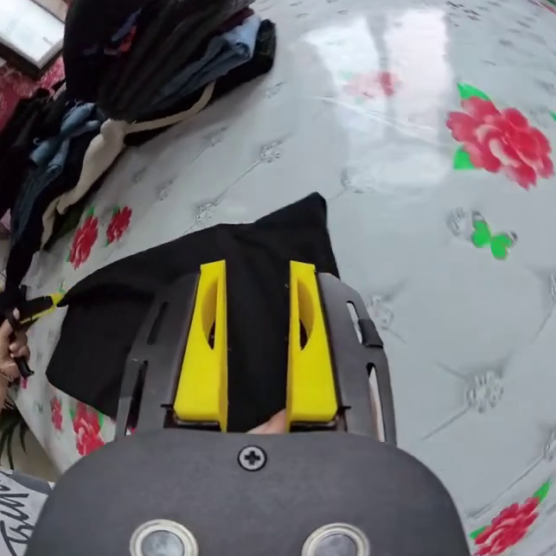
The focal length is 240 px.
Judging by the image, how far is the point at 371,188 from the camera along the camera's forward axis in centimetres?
28.2

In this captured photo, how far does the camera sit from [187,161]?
0.439 metres

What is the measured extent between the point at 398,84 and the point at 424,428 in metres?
0.476

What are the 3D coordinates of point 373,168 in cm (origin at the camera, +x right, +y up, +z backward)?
(12.7, 13.9, -28.7)

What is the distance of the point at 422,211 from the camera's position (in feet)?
0.825

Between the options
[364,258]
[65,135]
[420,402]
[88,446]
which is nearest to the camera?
[420,402]

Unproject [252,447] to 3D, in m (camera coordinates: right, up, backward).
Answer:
(-0.005, -0.039, -0.048)

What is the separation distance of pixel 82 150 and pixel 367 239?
2.872ft

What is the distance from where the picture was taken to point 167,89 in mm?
430

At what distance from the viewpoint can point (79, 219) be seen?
61.1 cm

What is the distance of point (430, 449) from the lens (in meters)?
0.183

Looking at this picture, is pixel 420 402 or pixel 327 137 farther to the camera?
pixel 327 137

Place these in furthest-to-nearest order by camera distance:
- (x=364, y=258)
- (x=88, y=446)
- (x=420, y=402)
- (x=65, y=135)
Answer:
(x=65, y=135) > (x=88, y=446) > (x=364, y=258) > (x=420, y=402)

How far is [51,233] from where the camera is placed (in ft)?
2.082

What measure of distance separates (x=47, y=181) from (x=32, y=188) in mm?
77

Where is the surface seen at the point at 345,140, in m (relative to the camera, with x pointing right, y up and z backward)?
(0.102, 0.195, -0.313)

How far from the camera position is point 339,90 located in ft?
1.123

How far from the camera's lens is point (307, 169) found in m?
0.324

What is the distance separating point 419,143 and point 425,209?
10.2cm

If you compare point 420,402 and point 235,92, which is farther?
point 235,92

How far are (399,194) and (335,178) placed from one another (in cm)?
8.5

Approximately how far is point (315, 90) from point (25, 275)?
1.466m

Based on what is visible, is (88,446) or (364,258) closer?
(364,258)
